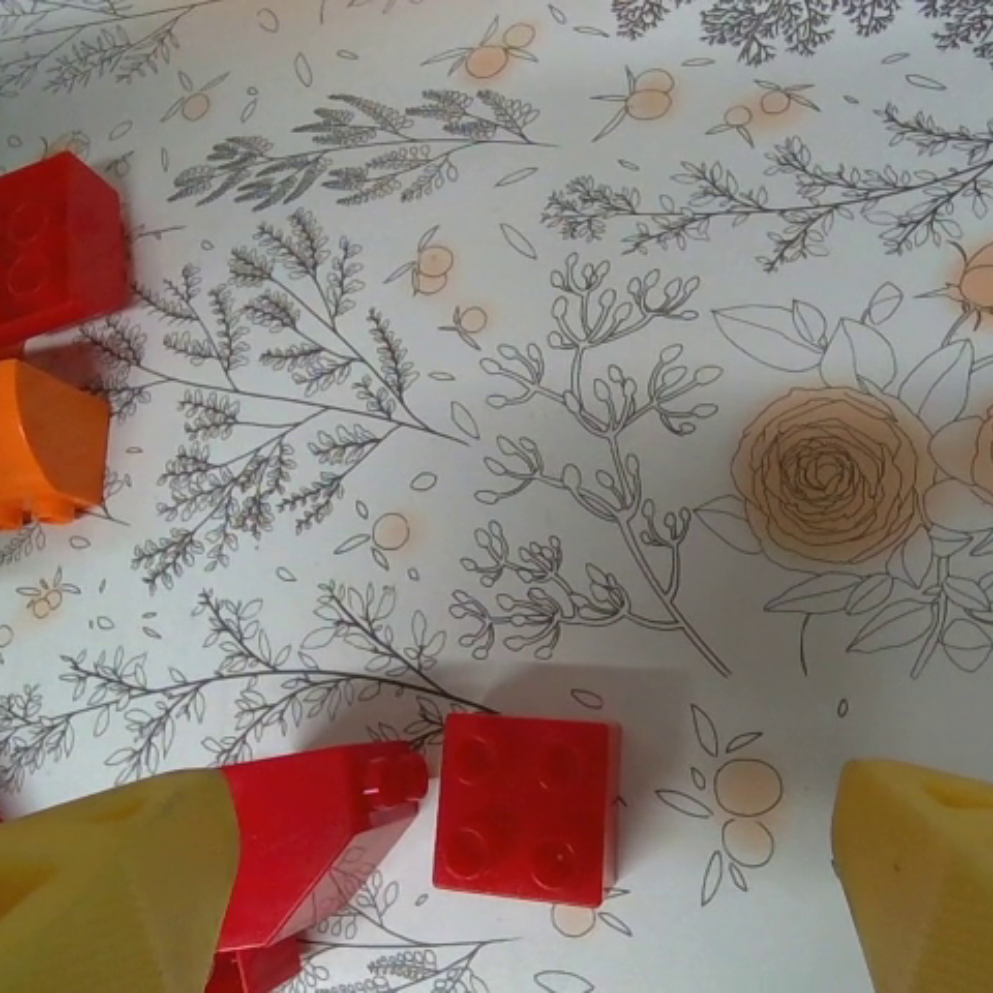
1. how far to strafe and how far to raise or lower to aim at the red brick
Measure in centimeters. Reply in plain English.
0.1 centimeters to the left and 4.0 centimeters down to line up with the red brick.
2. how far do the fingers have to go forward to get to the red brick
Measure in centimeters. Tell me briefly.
The red brick: 3.9 centimeters.
